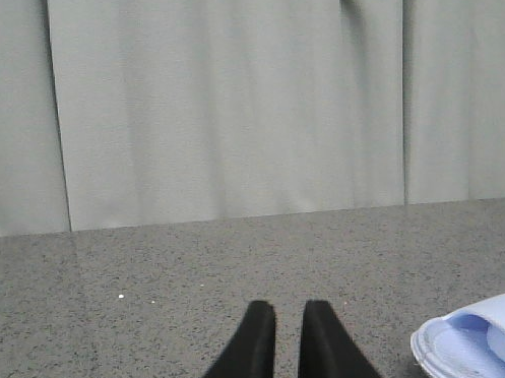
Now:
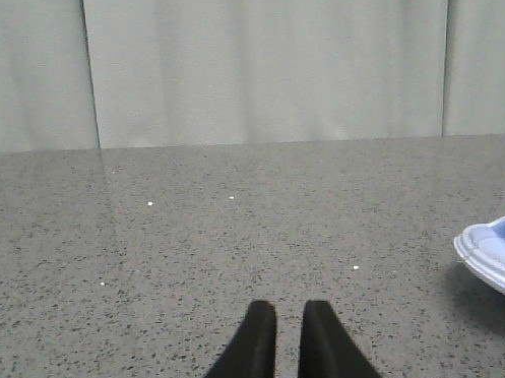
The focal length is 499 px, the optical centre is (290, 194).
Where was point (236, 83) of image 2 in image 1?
[205, 163]
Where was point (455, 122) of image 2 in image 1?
[416, 191]
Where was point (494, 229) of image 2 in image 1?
[448, 321]
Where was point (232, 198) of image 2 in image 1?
[202, 286]
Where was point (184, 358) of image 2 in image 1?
out of view
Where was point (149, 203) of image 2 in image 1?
[120, 296]
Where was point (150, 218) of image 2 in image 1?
[121, 314]
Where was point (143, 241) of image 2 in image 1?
[114, 341]
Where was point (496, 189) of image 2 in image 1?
[455, 265]
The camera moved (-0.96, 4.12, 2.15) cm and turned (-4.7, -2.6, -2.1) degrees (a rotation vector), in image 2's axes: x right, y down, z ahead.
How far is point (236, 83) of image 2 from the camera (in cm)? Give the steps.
Same point in image 1: (205, 163)
Lens distortion: small
Corrected for the turn = (205, 163) rotated by (4.7, 2.6, 2.1) degrees = (229, 119)
Shift in y = 119 − 83 = 36 px
Pixels from centre = 119 − 194 = -75 px
Depth = (focal length × move down − pixels from centre × move ahead) ÷ shift = (499 × 4.12 − (-75) × 2.15) ÷ 36 = (2055.88 − (-161.25)) ÷ 36 = 2217.13 ÷ 36 = 61.6 cm
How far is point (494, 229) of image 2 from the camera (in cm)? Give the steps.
Same point in image 1: (448, 321)
Lens distortion: small
Corrected for the turn = (448, 321) rotated by (4.7, 2.6, 2.1) degrees = (466, 286)
Shift in y = 286 − 229 = 57 px
Pixels from centre = 286 − 194 = 92 px
Depth = (focal length × move down − pixels from centre × move ahead) ÷ shift = (499 × 4.12 − 92 × 2.15) ÷ 57 = (2055.88 − 197.8) ÷ 57 = 1858.08 ÷ 57 = 32.6 cm
